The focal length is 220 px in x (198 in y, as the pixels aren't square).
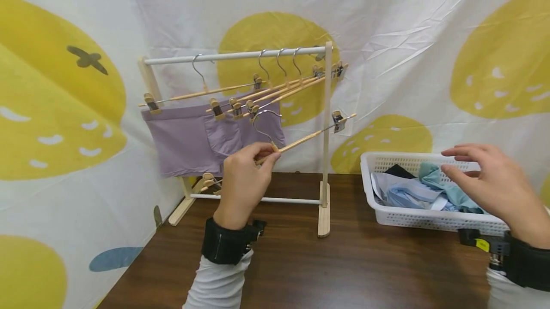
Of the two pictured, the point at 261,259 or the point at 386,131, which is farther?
the point at 386,131

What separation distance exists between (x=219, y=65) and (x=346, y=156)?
489mm

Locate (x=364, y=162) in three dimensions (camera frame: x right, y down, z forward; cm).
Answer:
(25.6, 2.2, 65.9)

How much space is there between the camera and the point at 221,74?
23.60 inches

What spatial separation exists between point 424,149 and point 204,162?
0.657 meters

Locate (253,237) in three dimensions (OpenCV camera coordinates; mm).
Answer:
(-38, 138, 333)

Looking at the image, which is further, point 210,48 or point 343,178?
point 343,178

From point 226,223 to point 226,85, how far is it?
44.4 centimetres

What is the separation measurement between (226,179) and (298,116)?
391 mm

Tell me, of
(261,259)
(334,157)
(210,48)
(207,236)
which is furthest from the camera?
(334,157)

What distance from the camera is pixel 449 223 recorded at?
0.503m

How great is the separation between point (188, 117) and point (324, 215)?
45.3 cm

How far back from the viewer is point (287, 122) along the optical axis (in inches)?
26.16

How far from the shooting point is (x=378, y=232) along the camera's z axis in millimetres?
559

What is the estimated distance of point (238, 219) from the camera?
12.12 inches

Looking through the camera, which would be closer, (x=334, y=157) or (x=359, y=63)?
(x=359, y=63)

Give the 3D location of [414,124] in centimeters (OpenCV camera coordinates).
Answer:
(38.6, -9.7, 63.1)

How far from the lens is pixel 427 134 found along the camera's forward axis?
64.9 cm

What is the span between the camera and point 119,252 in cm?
49.6

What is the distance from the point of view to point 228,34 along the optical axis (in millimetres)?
532

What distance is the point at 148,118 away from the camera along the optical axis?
1.685ft

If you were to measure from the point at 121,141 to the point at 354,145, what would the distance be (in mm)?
619

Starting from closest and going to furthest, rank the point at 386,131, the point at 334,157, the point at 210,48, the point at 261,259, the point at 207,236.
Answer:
the point at 207,236
the point at 261,259
the point at 210,48
the point at 386,131
the point at 334,157
